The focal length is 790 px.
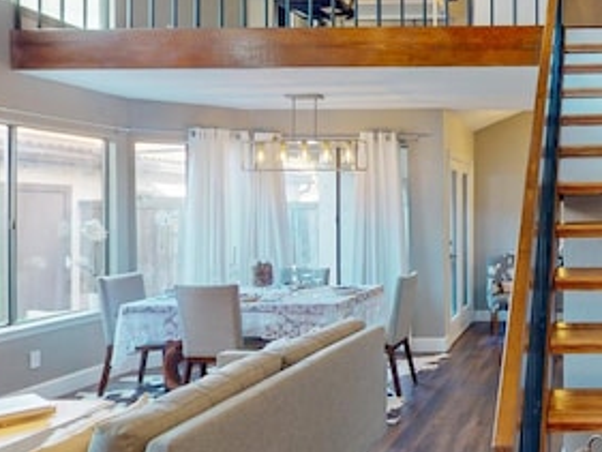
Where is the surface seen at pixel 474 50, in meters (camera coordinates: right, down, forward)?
(1.12, -1.13, 4.95)

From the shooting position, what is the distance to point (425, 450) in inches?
179

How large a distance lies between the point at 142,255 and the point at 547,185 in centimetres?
517

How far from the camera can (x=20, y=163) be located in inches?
232

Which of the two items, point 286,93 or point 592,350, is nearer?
point 592,350

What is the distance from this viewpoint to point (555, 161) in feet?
9.50

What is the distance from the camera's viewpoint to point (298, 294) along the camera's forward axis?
575 cm

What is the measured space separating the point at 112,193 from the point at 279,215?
4.96 feet

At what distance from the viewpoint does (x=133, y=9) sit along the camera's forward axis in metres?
7.03

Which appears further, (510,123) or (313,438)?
(510,123)

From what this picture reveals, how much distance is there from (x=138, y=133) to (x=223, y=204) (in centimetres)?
98

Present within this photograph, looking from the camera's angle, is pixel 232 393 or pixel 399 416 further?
pixel 399 416

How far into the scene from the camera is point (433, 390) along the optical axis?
5959mm

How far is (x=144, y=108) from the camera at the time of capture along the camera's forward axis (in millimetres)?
7297

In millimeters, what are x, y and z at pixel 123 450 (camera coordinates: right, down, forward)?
(-500, 641, 2339)

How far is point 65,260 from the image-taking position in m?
6.45

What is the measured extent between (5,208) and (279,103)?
2.62 metres

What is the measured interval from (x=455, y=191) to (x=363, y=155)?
1.40 metres

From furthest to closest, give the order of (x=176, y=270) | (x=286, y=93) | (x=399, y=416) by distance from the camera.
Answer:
(x=176, y=270) > (x=286, y=93) > (x=399, y=416)

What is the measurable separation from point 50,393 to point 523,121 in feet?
20.1

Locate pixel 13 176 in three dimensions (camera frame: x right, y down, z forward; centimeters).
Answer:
(-200, -35, 581)

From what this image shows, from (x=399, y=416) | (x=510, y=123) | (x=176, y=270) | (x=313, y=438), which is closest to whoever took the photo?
(x=313, y=438)

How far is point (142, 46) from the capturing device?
17.3 ft
